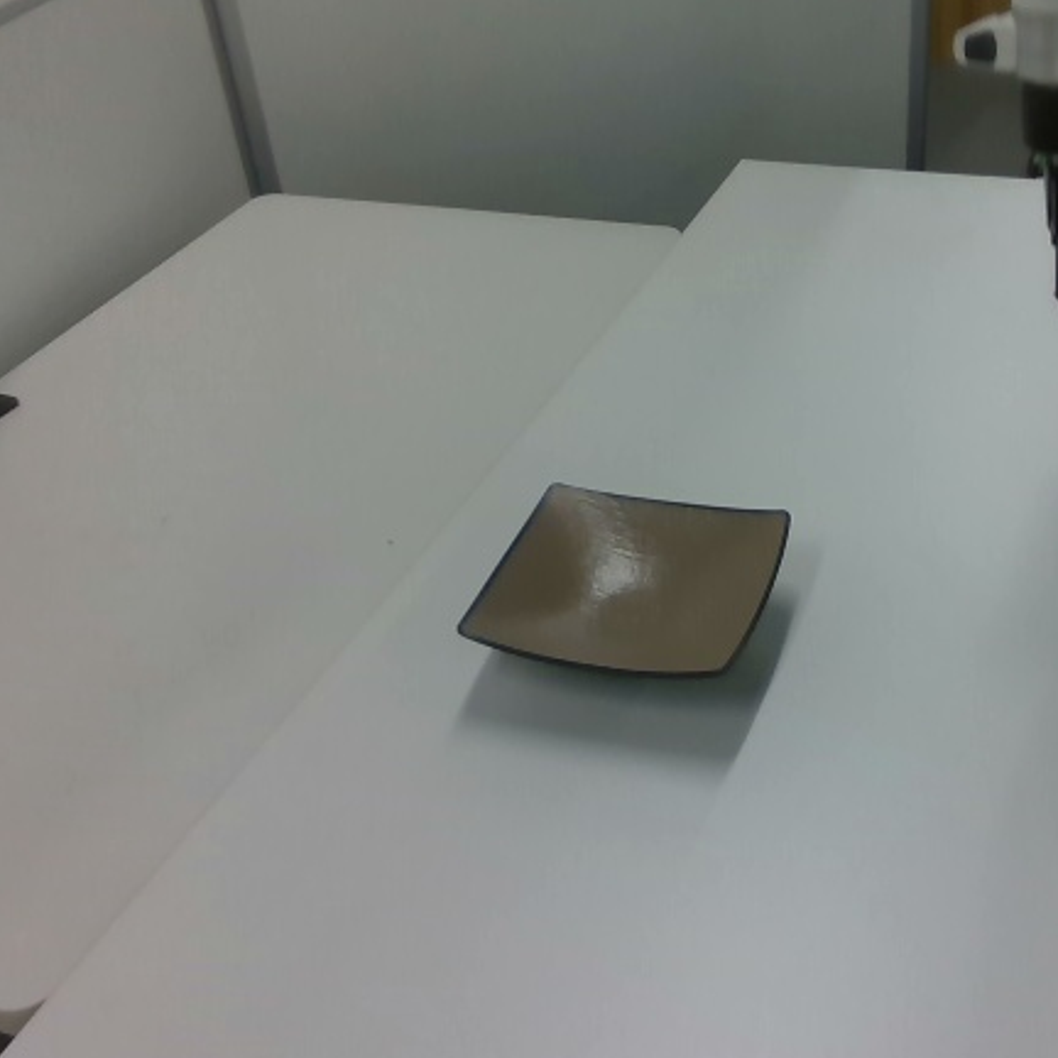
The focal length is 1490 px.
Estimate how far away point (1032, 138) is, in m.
1.078
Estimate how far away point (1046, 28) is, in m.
1.018
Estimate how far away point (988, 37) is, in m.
1.070
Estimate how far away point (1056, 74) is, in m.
1.031
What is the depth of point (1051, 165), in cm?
111.6
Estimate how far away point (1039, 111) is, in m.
1.062
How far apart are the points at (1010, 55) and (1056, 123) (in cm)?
5.8
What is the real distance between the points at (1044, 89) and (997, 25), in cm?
5.6
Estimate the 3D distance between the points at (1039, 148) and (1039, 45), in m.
0.075
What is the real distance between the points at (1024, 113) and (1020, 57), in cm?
4.5
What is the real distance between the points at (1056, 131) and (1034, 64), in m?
0.050
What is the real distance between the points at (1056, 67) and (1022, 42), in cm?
3.2
